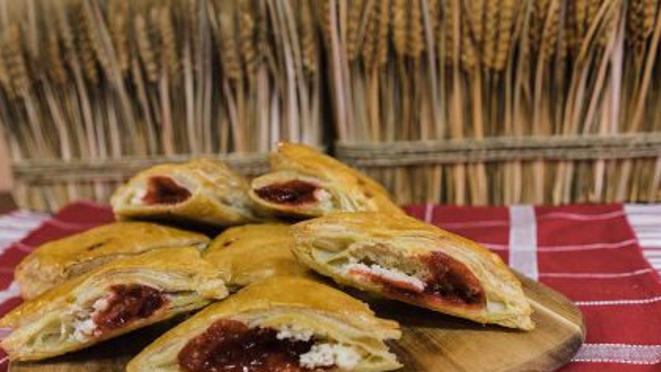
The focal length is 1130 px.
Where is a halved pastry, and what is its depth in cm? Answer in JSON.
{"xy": [270, 339], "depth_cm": 47.4}
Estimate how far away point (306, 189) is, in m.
0.604
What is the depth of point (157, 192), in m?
0.624
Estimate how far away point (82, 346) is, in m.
0.502
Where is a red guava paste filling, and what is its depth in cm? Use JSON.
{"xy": [244, 353], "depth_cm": 47.5}
